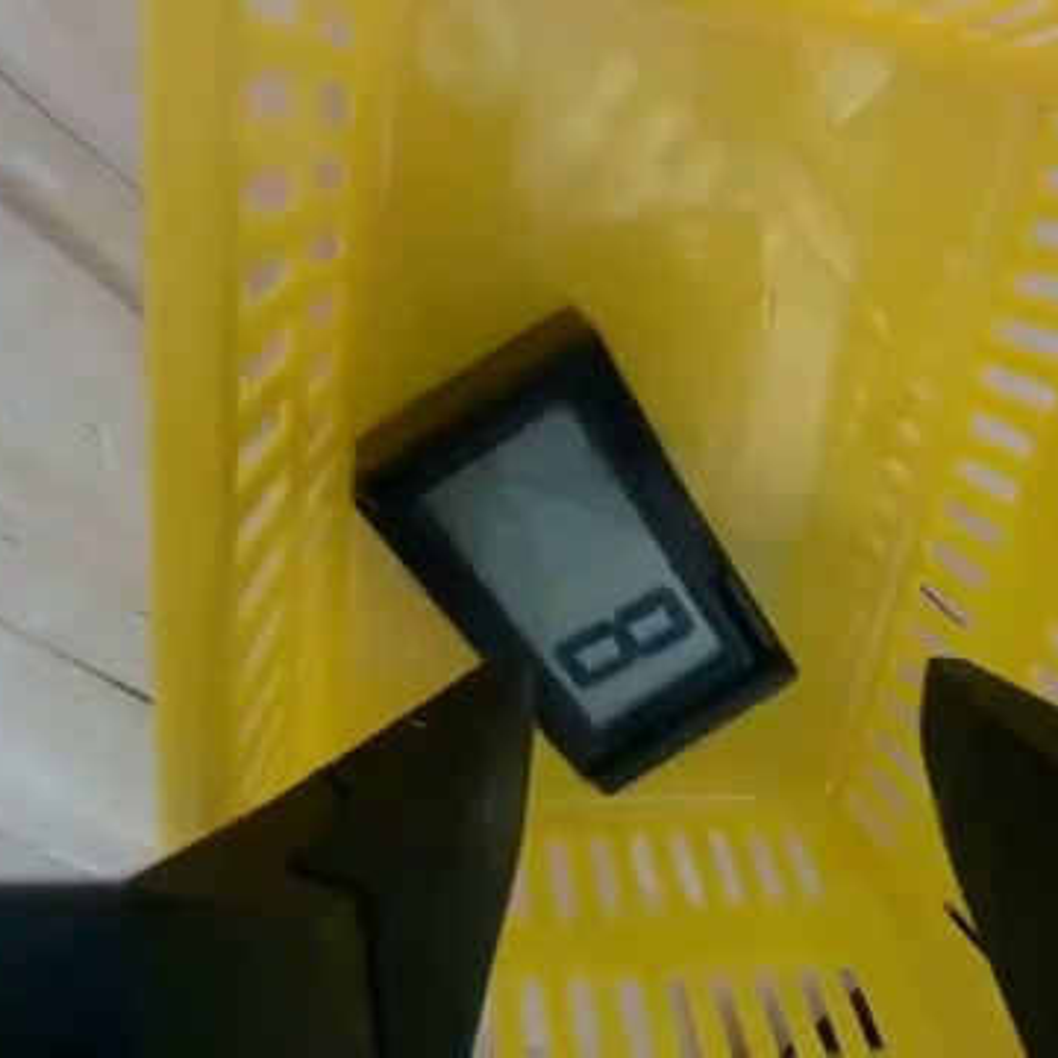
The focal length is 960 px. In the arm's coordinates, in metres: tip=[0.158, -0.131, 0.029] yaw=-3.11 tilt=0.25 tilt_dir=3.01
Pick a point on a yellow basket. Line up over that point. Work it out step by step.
Yellow basket: at (1012, 318)
Where the gripper would land: (668, 590)
Gap right in the picture ≈ 0.053 m
Gap up in the picture ≈ 0.034 m
Picture right, in the arm's axes = (cos(yaw), sin(yaw)) = (cos(-3.11), sin(-3.11)) = (-1.000, -0.032)
Picture up, in the arm's axes = (-sin(yaw), cos(yaw)) = (0.032, -1.000)
Move = gap right * picture right + gap up * picture up = 0.053 * (-1.000, -0.032) + 0.034 * (0.032, -1.000) = (-0.052, -0.036) m
New position = tip + move = (0.158, -0.131) + (-0.052, -0.036) = (0.106, -0.167) m
Length of the move = sqrt((-0.052)^2 + (-0.036)^2) = 0.063 m
Lined up to begin with (within 0.02 m)? 0.063 >= 0.02, so no
